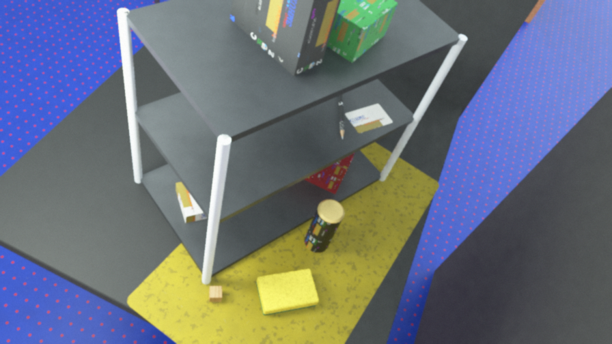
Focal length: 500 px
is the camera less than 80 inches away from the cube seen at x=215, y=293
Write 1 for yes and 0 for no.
1
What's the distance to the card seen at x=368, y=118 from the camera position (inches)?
39.6 inches.
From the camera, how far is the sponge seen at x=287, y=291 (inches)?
37.9 inches.
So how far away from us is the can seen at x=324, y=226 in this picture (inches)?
38.0 inches.
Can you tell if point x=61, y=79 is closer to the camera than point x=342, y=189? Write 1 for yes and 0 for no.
0
